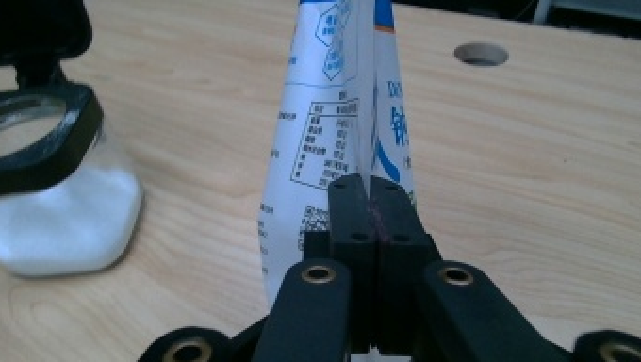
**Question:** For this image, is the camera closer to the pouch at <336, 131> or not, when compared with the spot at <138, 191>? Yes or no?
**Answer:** Yes.

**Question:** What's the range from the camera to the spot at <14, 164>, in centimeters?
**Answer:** 17.9 centimeters.

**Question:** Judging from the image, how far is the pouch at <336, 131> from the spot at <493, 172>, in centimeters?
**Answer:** 17.6 centimeters.

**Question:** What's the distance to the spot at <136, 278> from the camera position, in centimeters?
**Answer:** 23.0 centimeters.

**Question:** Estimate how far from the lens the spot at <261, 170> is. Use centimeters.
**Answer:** 28.9 centimeters.

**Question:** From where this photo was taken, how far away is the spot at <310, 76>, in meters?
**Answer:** 0.140 meters.

